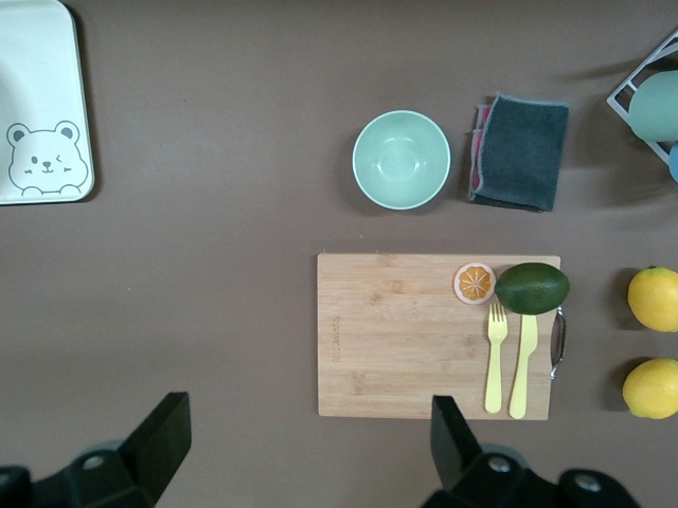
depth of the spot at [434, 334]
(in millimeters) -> 569 mm.
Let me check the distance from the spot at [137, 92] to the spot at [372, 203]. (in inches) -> 14.1 in.
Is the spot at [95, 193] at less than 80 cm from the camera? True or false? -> True.
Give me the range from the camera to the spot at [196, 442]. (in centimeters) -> 62.6 cm.
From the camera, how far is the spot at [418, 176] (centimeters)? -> 53.6 cm.
